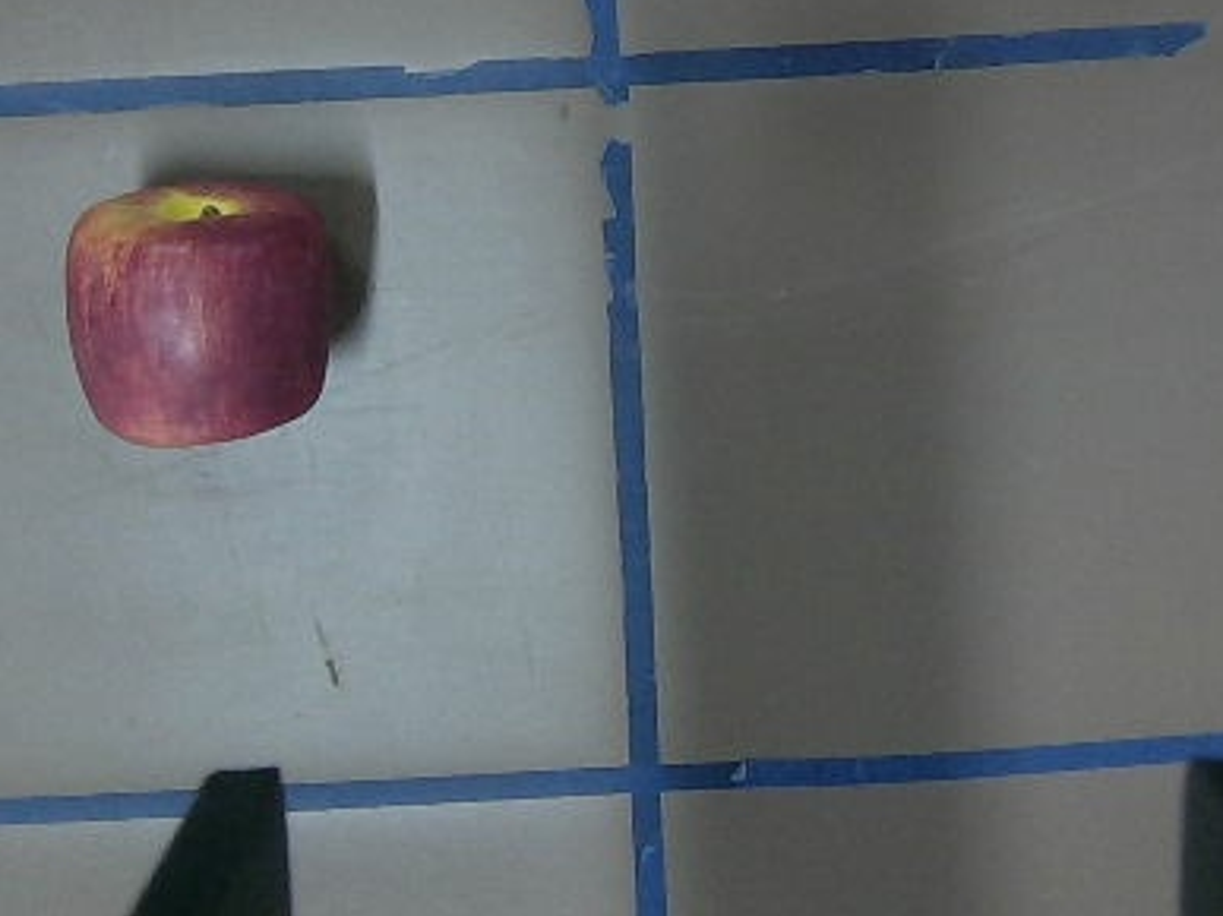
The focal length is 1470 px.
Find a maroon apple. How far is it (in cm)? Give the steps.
Pixel: (200, 279)
Edge pixels: (67, 314), (330, 314)
Apparent size = 330 − 67 = 263 px
True size ≈ 7.1 cm
Depth = focal length × true size ÷ apparent size = 1470 × 7.1 ÷ 263 = 39.7 cm
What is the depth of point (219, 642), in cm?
48.7
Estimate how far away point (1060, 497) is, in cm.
48.1
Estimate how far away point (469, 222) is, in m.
0.462
